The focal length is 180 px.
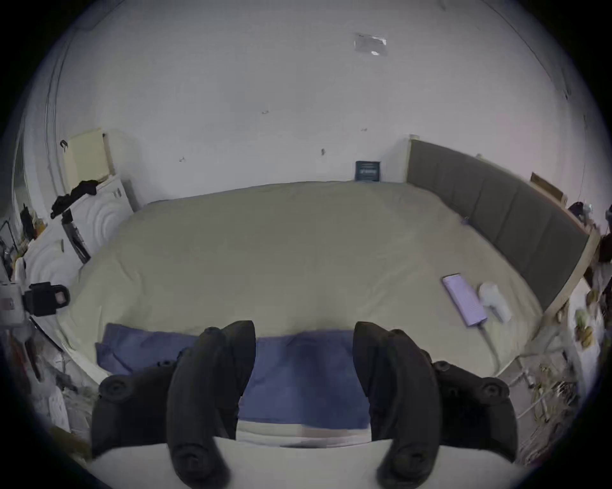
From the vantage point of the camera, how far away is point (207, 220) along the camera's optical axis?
0.729 m

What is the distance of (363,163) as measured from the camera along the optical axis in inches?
43.58

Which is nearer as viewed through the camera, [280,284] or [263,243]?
[280,284]

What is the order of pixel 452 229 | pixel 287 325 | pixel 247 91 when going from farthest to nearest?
pixel 247 91 → pixel 452 229 → pixel 287 325

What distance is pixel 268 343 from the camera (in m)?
0.301

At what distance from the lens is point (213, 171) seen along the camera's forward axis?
1.065 meters

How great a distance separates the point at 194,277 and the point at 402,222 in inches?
28.85

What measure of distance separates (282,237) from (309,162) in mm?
718

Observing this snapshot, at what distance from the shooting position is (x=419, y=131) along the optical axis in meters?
0.951

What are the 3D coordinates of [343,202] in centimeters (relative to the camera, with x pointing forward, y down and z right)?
(80.1, -19.5, 16.9)

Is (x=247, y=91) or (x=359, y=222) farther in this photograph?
(x=247, y=91)

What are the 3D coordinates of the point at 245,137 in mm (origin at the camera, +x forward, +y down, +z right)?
(962, -674, -377)

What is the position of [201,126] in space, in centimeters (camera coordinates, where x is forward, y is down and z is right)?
(88.0, -76.3, -67.3)

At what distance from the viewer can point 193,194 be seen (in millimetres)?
1141

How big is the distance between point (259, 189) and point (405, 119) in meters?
1.089

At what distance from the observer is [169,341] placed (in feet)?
0.928

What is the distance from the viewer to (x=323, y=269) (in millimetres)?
469

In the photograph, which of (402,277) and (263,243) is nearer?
(402,277)

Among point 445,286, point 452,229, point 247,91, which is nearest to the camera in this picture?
point 445,286

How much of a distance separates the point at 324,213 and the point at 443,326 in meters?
0.568

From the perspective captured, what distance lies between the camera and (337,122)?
37.26 inches

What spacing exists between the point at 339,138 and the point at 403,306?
1039 mm

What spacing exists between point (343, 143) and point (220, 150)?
802mm
